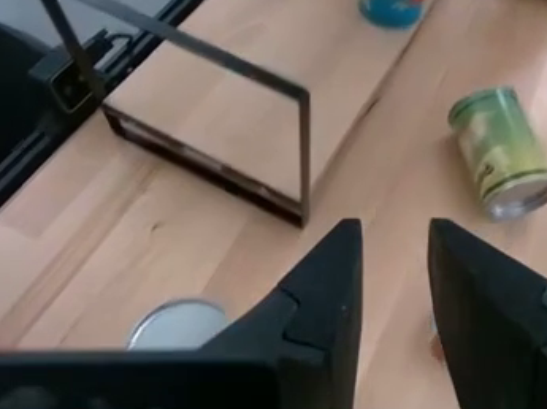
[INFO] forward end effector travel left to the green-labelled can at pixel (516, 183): 0.281 m
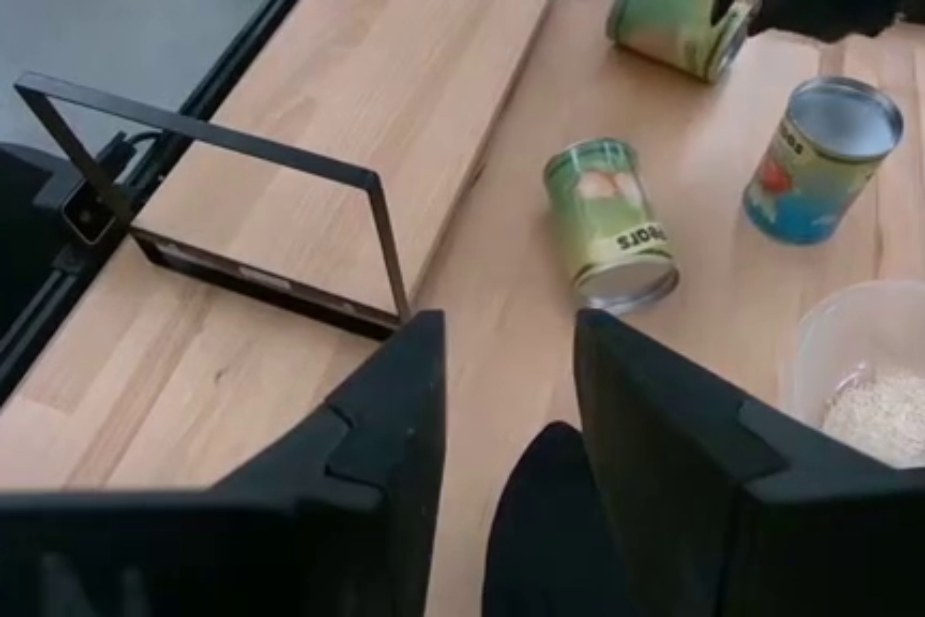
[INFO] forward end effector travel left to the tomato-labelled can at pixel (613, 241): 0.294 m
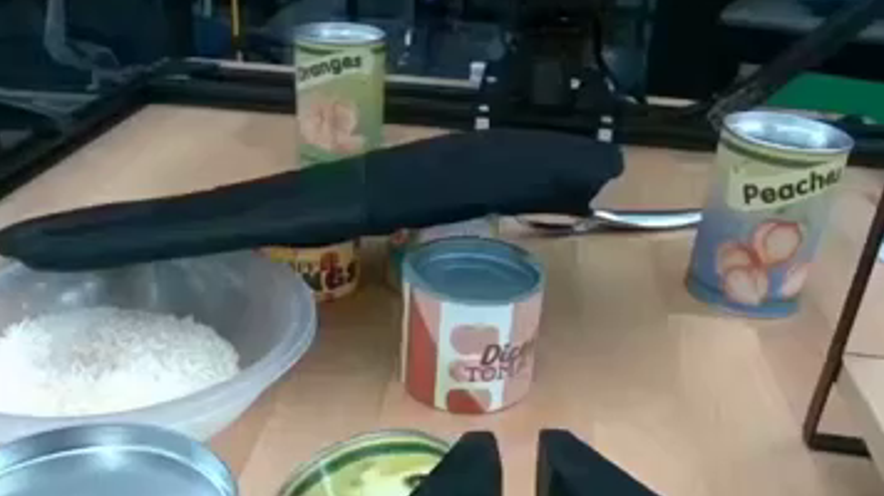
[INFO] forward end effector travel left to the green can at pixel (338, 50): 0.411 m
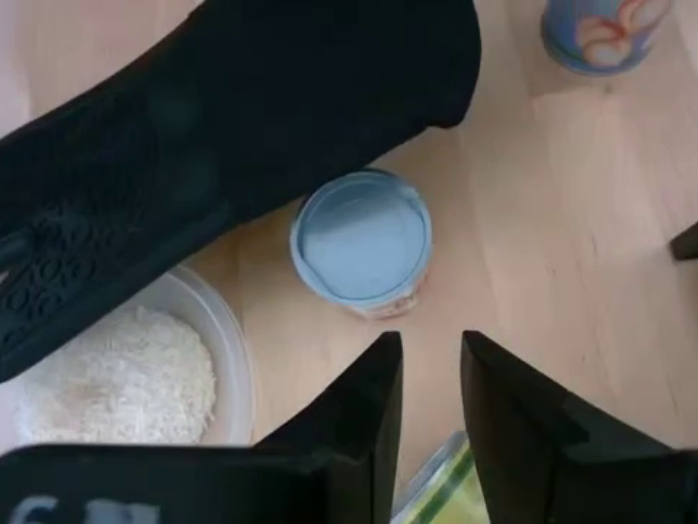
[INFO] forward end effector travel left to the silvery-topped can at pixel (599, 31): 0.177 m
